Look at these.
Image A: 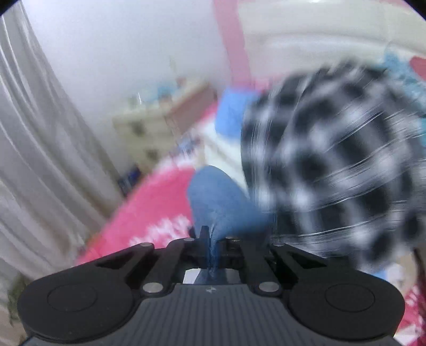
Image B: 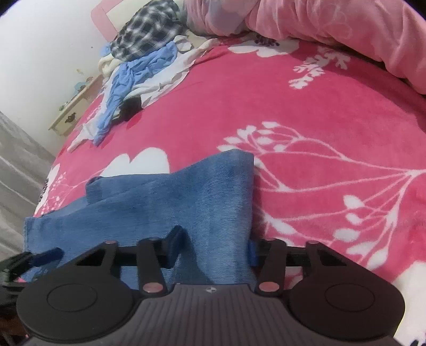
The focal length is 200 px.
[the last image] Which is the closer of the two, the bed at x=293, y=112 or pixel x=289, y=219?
Pixel x=289, y=219
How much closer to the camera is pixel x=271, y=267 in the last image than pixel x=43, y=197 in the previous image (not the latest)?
77.9 centimetres
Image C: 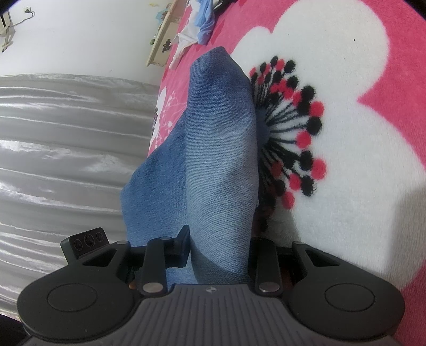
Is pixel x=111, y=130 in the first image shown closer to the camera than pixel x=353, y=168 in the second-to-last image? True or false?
False
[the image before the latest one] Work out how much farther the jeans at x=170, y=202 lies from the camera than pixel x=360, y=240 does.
4.7 centimetres
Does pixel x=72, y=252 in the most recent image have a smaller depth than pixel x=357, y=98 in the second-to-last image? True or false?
False
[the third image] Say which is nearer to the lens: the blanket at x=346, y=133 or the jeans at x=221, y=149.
The blanket
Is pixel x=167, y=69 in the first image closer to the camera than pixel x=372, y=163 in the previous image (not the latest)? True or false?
False
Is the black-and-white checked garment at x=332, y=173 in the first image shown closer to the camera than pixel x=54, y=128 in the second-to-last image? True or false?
True
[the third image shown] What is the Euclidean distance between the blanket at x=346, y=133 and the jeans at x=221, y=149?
6.1 centimetres
